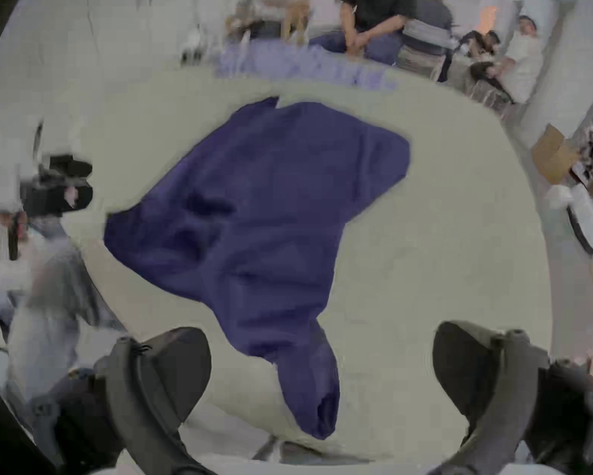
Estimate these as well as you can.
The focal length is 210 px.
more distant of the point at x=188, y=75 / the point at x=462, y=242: The point at x=188, y=75
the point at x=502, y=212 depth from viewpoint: 295mm
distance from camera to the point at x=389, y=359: 208mm
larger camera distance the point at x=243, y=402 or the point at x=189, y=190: The point at x=189, y=190
